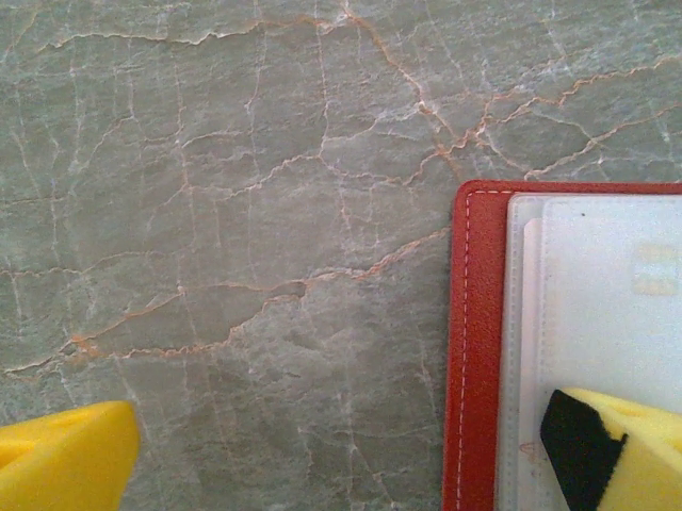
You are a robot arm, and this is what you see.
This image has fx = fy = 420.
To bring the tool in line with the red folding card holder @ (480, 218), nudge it right.
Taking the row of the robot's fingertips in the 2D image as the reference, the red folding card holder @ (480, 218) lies above it.
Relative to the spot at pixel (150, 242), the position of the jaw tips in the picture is lower.
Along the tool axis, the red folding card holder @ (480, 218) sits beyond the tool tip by 3.3 centimetres.
